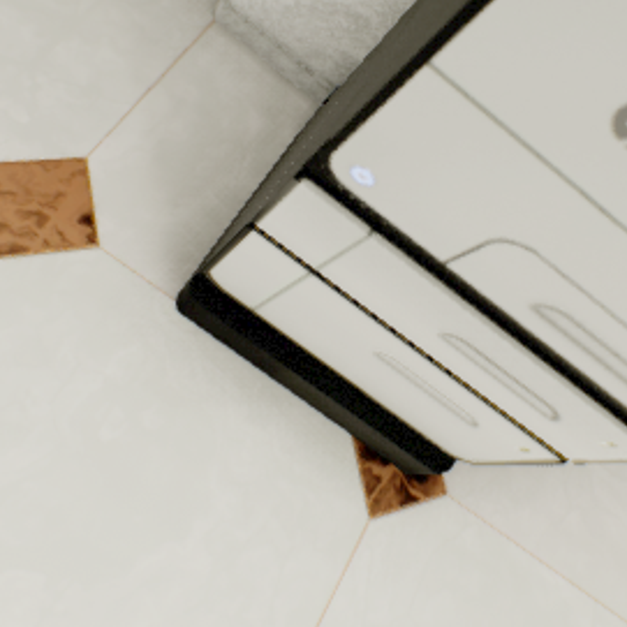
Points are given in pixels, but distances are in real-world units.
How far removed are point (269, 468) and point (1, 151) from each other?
675mm

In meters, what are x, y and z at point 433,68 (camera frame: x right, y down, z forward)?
(0.09, -0.18, 0.51)

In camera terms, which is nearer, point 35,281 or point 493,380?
point 493,380

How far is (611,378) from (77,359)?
81 centimetres

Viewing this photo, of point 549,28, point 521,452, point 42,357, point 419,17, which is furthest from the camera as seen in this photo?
point 42,357

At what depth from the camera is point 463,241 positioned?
0.68 meters

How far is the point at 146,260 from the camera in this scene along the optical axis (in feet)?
4.15

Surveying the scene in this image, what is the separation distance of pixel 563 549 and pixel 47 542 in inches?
36.2

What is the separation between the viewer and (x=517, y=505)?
144cm

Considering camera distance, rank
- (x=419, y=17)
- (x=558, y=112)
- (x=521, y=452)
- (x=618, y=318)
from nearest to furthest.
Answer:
(x=558, y=112), (x=618, y=318), (x=419, y=17), (x=521, y=452)

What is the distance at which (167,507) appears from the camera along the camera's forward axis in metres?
1.22

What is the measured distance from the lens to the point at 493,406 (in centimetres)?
98

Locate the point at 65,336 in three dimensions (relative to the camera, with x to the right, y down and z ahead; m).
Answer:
(-0.38, 0.03, 1.20)

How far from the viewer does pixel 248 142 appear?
1.37 metres

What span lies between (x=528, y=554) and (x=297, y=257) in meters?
0.84

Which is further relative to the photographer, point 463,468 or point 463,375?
point 463,468

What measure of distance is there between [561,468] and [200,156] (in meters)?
0.93

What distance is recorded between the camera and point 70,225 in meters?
1.23

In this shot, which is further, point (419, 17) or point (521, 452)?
point (521, 452)

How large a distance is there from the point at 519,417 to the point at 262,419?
0.48 m

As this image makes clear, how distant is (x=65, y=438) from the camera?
118 cm

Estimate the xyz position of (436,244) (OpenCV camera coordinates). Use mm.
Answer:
(120, -70, 709)

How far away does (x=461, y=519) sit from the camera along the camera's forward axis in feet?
4.57
